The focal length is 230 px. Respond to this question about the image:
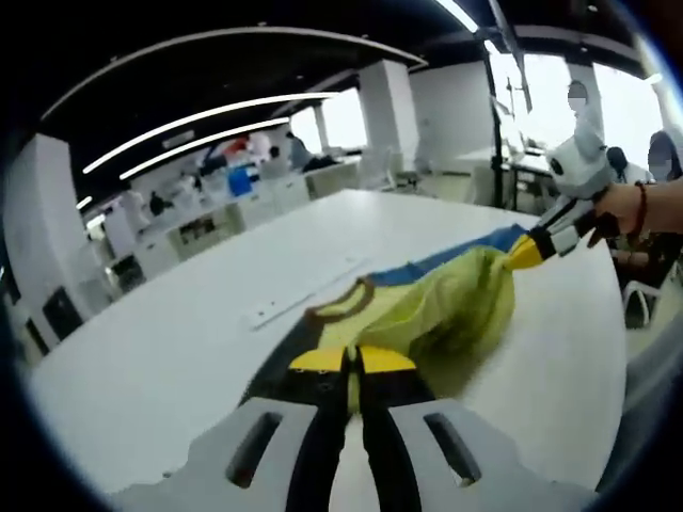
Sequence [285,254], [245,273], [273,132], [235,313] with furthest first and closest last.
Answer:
[273,132] → [285,254] → [245,273] → [235,313]

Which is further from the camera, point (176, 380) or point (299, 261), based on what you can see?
point (299, 261)

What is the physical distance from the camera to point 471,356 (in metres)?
0.234

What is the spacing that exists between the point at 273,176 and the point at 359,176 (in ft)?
4.936

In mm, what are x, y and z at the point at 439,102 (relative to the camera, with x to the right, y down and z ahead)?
(1898, -3163, 3824)

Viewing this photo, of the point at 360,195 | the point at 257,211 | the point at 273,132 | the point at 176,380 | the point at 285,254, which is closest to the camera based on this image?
the point at 176,380

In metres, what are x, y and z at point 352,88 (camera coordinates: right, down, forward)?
(0.058, -3.890, 4.407)

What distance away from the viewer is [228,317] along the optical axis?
393 mm

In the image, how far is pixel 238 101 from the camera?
12.607ft

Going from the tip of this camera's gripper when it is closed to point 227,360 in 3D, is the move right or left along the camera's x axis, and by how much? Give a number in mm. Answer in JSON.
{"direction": "left", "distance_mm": 194}

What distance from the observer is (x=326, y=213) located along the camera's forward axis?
86.3cm

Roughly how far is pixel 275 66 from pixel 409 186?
3.210 meters

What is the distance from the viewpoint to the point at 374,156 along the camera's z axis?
249.1 cm

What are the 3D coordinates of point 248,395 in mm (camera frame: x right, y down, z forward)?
(-136, 193, 235)

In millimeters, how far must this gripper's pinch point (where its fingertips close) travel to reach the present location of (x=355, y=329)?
206

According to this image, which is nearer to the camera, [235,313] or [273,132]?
[235,313]

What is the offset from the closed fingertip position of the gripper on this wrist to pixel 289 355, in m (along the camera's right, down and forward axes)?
(-0.085, 0.100, 0.170)

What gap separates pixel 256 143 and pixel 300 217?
556.9 centimetres

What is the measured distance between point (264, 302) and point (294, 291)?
2.58 inches

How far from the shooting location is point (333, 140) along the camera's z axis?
5455mm

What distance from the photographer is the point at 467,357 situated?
233 mm

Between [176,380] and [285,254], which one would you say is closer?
[176,380]

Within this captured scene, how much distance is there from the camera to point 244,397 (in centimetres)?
23.3

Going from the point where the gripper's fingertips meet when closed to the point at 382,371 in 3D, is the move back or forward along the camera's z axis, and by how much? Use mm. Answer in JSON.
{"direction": "back", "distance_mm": 42}

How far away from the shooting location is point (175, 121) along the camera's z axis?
115.20 inches

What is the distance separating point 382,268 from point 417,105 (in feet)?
16.990

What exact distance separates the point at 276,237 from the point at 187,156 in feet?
19.707
